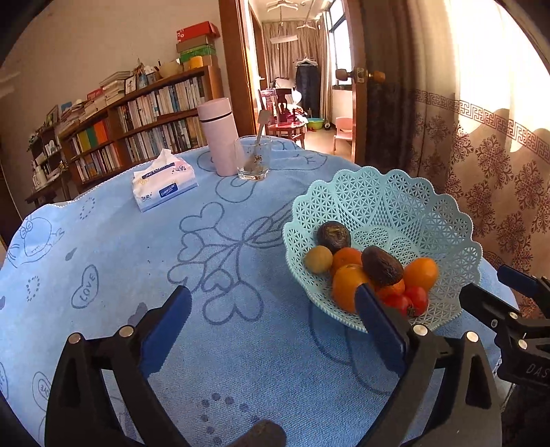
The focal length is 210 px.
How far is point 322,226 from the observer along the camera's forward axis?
22.4 centimetres

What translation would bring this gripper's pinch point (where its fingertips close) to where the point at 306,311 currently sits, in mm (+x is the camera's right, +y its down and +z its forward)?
(32, 44, 54)

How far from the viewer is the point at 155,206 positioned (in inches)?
13.78

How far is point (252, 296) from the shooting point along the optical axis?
202mm

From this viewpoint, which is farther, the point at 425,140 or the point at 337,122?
the point at 337,122

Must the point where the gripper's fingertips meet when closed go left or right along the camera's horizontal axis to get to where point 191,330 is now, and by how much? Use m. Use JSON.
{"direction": "left", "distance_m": 0.077}

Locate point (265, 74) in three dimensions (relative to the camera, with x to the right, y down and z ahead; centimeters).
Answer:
(-15.2, -318.0, 357.7)

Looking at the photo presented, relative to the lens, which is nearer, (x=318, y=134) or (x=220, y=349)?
(x=220, y=349)

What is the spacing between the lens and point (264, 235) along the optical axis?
0.272 metres

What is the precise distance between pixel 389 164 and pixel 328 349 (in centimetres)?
105.0

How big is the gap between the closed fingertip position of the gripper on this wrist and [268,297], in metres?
0.078

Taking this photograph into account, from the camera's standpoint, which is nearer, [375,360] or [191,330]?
[375,360]

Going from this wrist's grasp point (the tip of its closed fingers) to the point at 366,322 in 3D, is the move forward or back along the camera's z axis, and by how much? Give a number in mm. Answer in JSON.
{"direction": "back", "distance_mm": 40}

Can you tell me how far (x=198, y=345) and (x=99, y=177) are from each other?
6.306 feet

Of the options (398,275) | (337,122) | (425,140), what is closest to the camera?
(398,275)

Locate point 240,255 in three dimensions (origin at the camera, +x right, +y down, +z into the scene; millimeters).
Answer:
(-38, 34, 247)

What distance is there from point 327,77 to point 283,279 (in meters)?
4.587

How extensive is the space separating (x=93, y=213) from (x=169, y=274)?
325 millimetres

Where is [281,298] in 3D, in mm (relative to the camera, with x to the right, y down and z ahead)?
(8, 70, 198)

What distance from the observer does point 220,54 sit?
3.292ft

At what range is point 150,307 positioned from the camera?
0.634ft

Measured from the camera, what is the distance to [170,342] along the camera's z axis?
0.258 feet

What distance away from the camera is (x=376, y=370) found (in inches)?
5.07

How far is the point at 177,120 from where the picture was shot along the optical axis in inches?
44.78

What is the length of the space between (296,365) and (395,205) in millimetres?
226

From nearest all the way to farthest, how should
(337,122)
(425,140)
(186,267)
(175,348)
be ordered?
(175,348), (186,267), (425,140), (337,122)
